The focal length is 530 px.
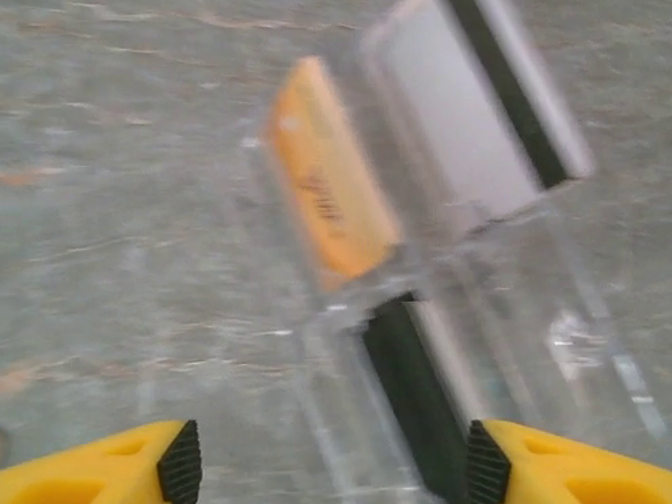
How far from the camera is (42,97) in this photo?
27.6 centimetres

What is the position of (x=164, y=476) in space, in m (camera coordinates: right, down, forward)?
(-0.025, 0.033, 0.077)

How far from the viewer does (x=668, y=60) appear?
0.325m

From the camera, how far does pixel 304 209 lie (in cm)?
24.5

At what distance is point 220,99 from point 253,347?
0.134 metres

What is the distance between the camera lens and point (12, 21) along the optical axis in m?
0.282

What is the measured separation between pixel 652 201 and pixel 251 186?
8.97 inches

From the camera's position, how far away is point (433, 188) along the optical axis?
21.0 centimetres

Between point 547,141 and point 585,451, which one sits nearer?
point 585,451

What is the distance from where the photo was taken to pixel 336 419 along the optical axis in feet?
0.851

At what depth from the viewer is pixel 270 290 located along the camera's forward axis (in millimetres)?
269

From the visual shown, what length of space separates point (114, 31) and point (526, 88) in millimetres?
226

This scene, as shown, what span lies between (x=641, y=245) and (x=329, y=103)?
20.2 cm

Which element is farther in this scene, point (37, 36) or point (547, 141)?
point (37, 36)

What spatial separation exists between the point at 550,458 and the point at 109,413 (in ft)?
0.749

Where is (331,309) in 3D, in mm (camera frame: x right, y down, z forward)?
(-2, 28, 263)

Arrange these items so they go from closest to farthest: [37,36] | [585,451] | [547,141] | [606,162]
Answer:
[585,451] < [547,141] < [37,36] < [606,162]

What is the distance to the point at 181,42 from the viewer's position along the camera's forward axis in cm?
29.0

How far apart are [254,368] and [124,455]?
189 mm

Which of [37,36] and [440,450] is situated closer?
[440,450]

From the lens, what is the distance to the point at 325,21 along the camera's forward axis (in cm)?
30.3

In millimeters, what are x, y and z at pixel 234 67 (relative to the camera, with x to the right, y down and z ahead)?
(-56, -102, 291)

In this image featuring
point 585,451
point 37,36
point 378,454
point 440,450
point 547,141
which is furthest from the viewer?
point 37,36
